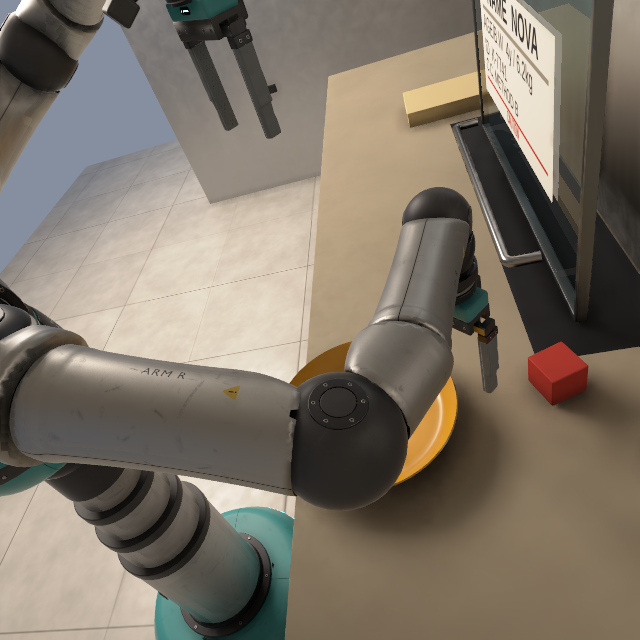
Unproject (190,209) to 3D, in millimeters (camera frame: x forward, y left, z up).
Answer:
(3214, 827, 706)

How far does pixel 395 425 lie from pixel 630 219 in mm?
671

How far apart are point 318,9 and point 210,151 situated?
0.965m

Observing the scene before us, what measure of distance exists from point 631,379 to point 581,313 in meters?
0.119

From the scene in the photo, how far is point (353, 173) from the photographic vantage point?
128.5 centimetres

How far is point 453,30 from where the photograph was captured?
2465mm

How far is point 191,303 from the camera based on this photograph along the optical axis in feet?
8.037

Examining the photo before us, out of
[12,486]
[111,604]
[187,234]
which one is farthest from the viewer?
[187,234]

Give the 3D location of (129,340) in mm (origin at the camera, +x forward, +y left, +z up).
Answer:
(2380, 901, -97)

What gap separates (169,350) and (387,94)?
4.538 ft

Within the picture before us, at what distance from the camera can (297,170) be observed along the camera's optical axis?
300.6 centimetres

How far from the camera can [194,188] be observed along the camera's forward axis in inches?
135.16

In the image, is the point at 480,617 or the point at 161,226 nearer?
the point at 480,617

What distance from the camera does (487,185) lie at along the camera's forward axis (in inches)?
42.14

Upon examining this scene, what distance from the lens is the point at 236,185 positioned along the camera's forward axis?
10.135ft

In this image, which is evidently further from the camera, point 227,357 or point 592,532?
point 227,357

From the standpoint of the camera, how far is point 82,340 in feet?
1.294

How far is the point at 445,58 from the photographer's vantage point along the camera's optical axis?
167.3 cm

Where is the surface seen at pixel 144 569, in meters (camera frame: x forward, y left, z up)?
(0.779, 0.272, -0.386)

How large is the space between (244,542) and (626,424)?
688mm

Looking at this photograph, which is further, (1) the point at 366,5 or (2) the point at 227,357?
(1) the point at 366,5

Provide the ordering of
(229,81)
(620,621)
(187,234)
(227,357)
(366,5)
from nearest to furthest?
1. (620,621)
2. (227,357)
3. (366,5)
4. (229,81)
5. (187,234)

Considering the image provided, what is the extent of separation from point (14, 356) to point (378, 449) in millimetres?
249
